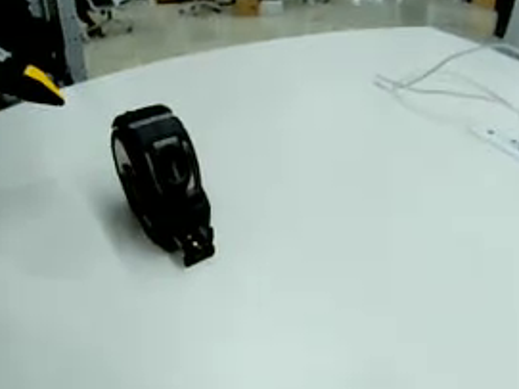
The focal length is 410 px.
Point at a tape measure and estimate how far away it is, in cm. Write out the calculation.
Pixel: (150, 142)
Edge pixels: (139, 110), (190, 265)
Size in the image = sqrt((190 - 139)**2 + (265 - 110)**2) = 163 px
Physical size ~ 11.5 cm
Distance from the camera = focal length * physical size / size in the image = 410 * 11.5 / 163 = 28.9 cm
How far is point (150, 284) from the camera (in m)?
0.261
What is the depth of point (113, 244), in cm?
30.0
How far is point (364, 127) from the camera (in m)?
0.409
